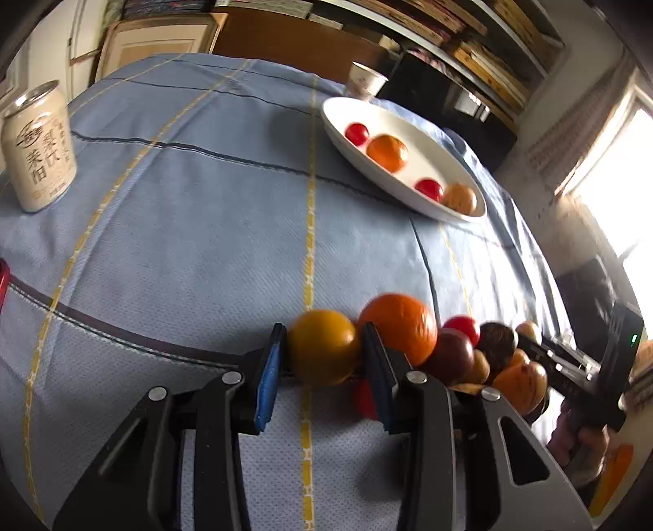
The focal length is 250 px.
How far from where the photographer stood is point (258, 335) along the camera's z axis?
0.127 meters

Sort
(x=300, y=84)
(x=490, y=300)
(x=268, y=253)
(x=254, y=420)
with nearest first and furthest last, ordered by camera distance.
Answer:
(x=254, y=420) → (x=268, y=253) → (x=490, y=300) → (x=300, y=84)

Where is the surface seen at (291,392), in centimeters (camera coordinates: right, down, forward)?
(-1.6, 6.2, 11.6)

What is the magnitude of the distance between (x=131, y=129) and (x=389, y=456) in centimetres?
34.5

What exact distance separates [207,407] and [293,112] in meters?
0.342

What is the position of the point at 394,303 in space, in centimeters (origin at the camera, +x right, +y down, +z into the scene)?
(3.6, 1.7, 12.2)

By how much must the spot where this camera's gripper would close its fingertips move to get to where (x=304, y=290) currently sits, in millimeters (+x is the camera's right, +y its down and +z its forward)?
(-11, -22, 23)

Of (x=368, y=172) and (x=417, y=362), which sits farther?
(x=368, y=172)

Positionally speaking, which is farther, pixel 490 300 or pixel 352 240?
pixel 490 300

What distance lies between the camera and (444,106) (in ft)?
3.370

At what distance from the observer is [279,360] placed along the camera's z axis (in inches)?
3.98

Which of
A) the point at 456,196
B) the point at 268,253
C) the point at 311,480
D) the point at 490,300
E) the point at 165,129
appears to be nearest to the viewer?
the point at 311,480

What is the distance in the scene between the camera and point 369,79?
1.185ft

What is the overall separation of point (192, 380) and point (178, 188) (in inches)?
5.27

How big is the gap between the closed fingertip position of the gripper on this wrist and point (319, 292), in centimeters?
3.3

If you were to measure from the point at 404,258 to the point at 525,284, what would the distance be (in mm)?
256

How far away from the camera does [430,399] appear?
63mm

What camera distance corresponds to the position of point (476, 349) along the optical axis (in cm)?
17.0

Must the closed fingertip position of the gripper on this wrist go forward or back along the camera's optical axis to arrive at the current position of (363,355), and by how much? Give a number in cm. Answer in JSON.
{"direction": "back", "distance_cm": 1.9}

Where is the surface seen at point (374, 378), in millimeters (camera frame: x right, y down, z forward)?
(20, 42, 89)

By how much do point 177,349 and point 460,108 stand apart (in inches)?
60.92

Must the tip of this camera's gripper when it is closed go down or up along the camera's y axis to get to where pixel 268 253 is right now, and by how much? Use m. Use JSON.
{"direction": "up", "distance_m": 0.045}

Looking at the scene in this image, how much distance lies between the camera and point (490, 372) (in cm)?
15.4

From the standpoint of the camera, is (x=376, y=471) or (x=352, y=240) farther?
(x=352, y=240)

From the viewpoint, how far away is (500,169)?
1.341 meters

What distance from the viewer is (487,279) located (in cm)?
25.2

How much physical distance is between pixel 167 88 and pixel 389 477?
1.548ft
